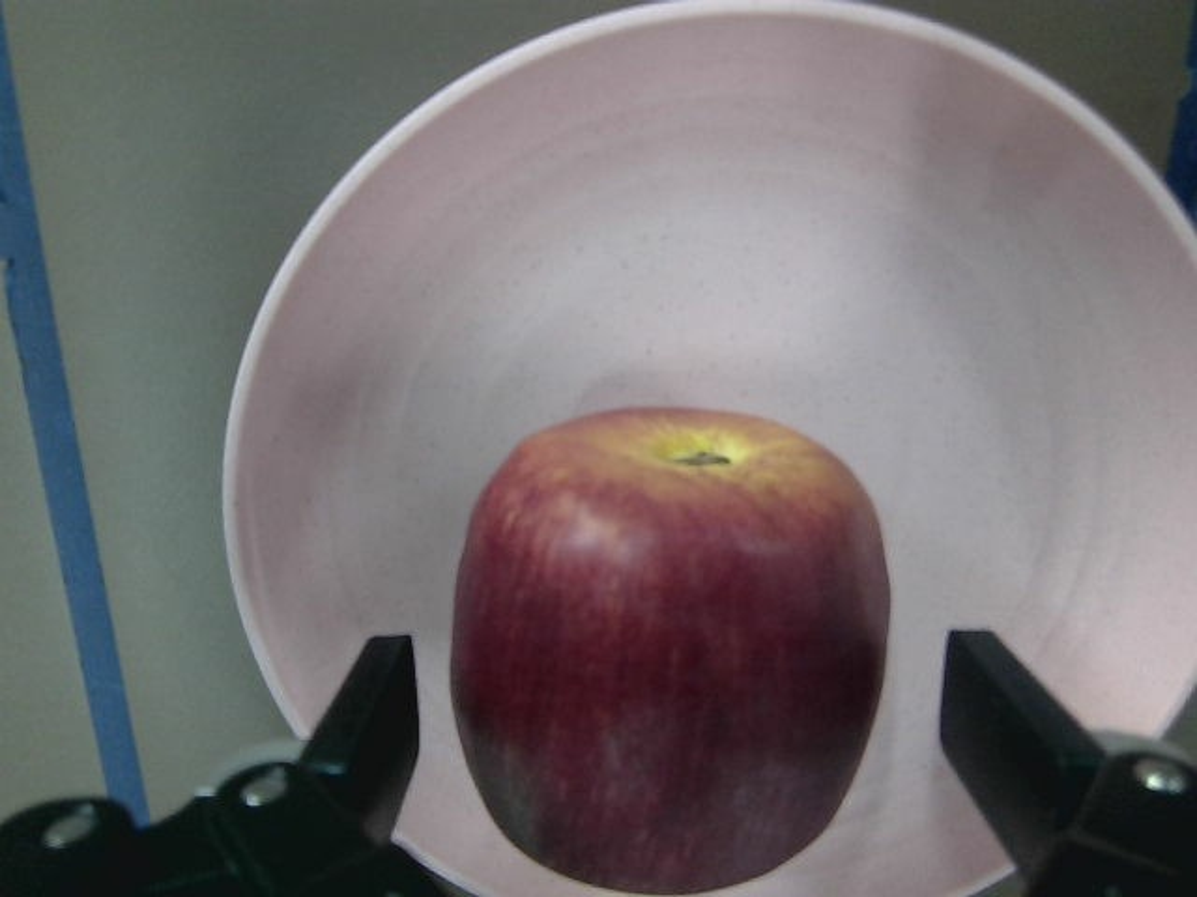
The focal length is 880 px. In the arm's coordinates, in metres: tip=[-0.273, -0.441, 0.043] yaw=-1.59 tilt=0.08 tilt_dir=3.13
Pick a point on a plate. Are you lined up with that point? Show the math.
Plate: at (829, 219)
Where the gripper would land: (676, 657)
Gap right in the image ≈ 0.030 m
Gap up in the image ≈ 0.076 m
Image right, in the arm's axes = (cos(yaw), sin(yaw)) = (cos(-1.59), sin(-1.59)) = (-0.019, -1.000)
Image up, in the arm's axes = (-sin(yaw), cos(yaw)) = (1.000, -0.019)
Move = gap right · image right + gap up · image up = 0.030 · (-0.019, -1.000) + 0.076 · (1.000, -0.019) = (0.075, -0.031) m
Goal = tip + move = (-0.273, -0.441) + (0.075, -0.031) = (-0.198, -0.472) m
Distance to move = √(0.075² + (-0.031)²) = 0.081 m
Lined up (within 0.02 m)? 0.081 ≥ 0.02, so no
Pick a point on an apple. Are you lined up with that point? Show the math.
Apple: at (670, 602)
Where the gripper would land: (676, 657)
Gap right in the image ≈ -0.003 m
Gap up in the image ≈ 0.027 m
Image right, in the arm's axes = (cos(yaw), sin(yaw)) = (cos(-1.59), sin(-1.59)) = (-0.019, -1.000)
Image up, in the arm's axes = (-sin(yaw), cos(yaw)) = (1.000, -0.019)
Move = gap right · image right + gap up · image up = -0.003 · (-0.019, -1.000) + 0.027 · (1.000, -0.019) = (0.027, 0.002) m
Goal = tip + move = (-0.273, -0.441) + (0.027, 0.002) = (-0.246, -0.439) m
Distance to move = √(0.027² + 0.002²) = 0.027 m
Lined up (within 0.02 m)? 0.027 ≥ 0.02, so no
